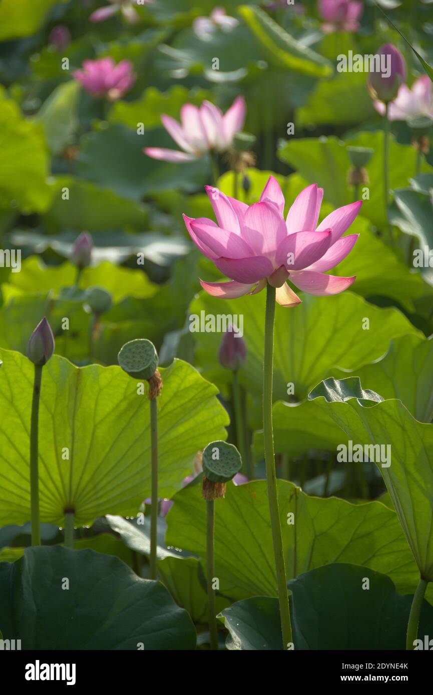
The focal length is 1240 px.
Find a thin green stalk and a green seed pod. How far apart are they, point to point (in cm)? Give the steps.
Thin green stalk: pixel (272, 464), depth ≈ 143.7 cm
Green seed pod: pixel (221, 461), depth ≈ 152.1 cm
Offset across the image ≈ 5.9 cm
Depth offset = 152.1 − 143.7 = 8.4 cm
Straight-line distance = √(offset across the image² + depth offset²) = √(5.9² + 8.4²) = 10.3 cm
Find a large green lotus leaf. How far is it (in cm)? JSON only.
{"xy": [300, 338], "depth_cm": 208.3}
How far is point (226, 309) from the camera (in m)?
2.145
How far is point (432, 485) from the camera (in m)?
1.465
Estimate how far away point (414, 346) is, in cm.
183.7
